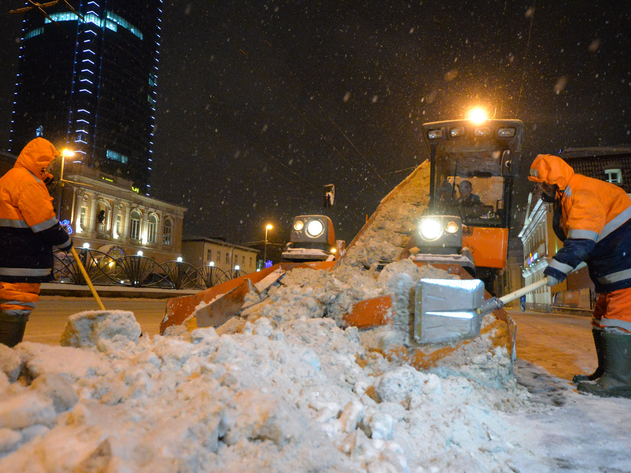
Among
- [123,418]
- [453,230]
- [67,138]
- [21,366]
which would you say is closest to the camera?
[123,418]

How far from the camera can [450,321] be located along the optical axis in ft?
9.76

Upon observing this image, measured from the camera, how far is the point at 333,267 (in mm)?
4152

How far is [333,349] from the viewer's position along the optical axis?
9.21 feet

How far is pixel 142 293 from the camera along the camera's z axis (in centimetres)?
1229

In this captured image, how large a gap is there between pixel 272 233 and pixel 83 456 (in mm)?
74401

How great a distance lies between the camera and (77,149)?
6929 cm

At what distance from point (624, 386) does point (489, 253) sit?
2.08m

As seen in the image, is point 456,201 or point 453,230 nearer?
point 453,230

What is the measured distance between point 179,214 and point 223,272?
37.1 metres

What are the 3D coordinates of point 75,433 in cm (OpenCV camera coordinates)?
(-86, 71, 142)

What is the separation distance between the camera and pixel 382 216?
630cm

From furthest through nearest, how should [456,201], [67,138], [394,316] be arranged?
[67,138] → [456,201] → [394,316]

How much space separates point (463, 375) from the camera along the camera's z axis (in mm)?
3032

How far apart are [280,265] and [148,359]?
2.25 meters

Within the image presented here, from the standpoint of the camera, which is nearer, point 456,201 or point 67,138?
point 456,201

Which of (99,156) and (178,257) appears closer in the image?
(178,257)

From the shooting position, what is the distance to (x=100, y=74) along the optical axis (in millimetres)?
75670

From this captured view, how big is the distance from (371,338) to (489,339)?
3.41 ft

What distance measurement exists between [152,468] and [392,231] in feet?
16.0

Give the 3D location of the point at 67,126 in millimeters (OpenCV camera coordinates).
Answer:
(-44918, -19980, 71858)

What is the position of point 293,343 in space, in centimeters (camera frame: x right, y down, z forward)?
(-15, 71, 262)

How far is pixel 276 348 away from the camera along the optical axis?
2.42 metres
